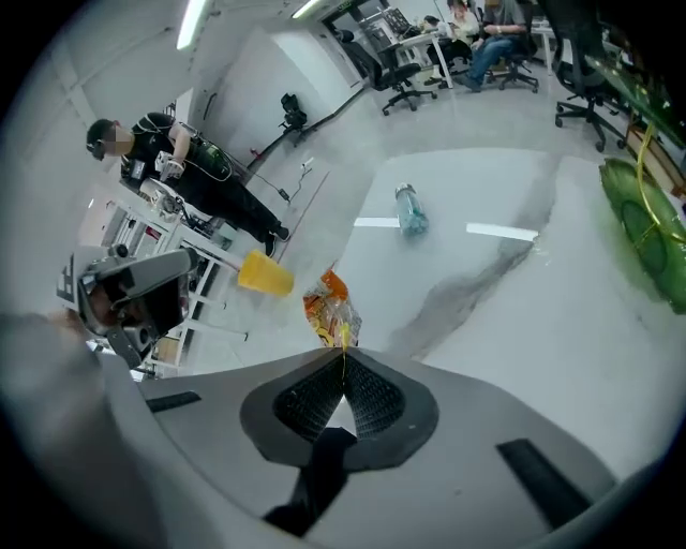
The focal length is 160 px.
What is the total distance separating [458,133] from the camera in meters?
0.811

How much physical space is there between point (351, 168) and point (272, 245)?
3.188ft

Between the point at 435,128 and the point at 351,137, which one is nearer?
the point at 435,128

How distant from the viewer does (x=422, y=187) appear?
25.3cm

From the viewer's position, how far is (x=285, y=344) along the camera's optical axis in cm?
87.2

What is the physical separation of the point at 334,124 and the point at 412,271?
11.154 feet

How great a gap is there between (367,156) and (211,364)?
8.596ft

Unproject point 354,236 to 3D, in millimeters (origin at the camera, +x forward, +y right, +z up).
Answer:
(287, 15, 55)

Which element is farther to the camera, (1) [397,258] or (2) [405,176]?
(2) [405,176]

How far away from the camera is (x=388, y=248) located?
0.240 m

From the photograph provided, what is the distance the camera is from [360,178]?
45.05 inches

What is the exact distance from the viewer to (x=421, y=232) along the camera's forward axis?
0.221 metres

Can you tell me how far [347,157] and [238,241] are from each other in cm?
197.3

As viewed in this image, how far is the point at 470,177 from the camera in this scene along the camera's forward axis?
0.209m

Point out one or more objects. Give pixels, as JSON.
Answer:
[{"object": "packet", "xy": [330, 312]}]

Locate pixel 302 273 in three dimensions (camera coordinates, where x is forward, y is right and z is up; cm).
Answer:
(103.9, -28.1, -4.3)

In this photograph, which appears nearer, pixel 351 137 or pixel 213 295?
pixel 351 137

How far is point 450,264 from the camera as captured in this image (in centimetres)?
18.3
